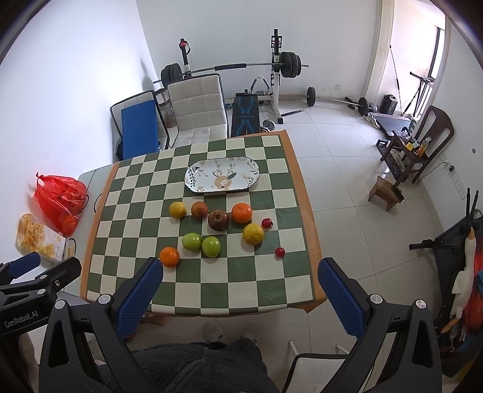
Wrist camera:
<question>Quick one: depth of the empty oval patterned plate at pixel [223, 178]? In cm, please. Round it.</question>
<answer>The camera is 65 cm from the empty oval patterned plate at pixel [223, 178].</answer>
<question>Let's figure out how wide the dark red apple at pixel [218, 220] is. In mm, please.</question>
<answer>That'd be about 62 mm.</answer>
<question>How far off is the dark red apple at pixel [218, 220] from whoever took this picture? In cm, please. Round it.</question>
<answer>Approximately 52 cm.</answer>
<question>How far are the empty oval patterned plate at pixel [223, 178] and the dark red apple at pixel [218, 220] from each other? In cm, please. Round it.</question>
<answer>It's about 19 cm.</answer>
